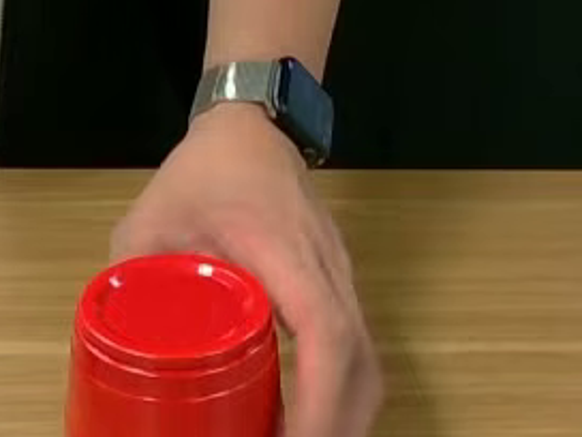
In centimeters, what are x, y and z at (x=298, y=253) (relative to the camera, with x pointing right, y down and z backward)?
(0.2, 1.2, -29.0)

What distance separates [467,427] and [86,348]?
0.22 metres

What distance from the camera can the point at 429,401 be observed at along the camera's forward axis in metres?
0.41

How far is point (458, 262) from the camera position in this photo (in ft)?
1.74

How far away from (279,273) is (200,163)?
2.43 inches

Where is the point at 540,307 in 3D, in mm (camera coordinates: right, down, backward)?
(138, 49, -491)

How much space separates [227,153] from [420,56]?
21.93 inches

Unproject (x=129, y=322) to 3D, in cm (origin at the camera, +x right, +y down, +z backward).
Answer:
(-4.7, 3.0, -23.9)

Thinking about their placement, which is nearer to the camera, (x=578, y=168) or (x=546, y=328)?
(x=546, y=328)

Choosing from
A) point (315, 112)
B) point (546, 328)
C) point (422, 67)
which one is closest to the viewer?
point (315, 112)

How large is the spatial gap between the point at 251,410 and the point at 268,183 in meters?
0.10

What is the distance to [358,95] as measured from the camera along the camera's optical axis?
0.84m

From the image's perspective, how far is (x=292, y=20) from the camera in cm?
38.7

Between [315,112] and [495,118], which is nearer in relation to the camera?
[315,112]

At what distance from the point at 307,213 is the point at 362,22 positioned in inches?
20.84

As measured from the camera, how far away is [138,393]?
0.23m

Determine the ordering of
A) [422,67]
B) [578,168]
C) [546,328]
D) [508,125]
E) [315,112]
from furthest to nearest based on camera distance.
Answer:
[578,168], [508,125], [422,67], [546,328], [315,112]

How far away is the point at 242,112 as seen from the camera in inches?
13.48

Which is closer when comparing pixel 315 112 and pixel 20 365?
pixel 315 112

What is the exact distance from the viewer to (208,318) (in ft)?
0.80

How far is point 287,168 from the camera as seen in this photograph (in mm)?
330

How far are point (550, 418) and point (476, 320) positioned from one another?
8.0 cm

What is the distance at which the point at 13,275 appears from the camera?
484 millimetres
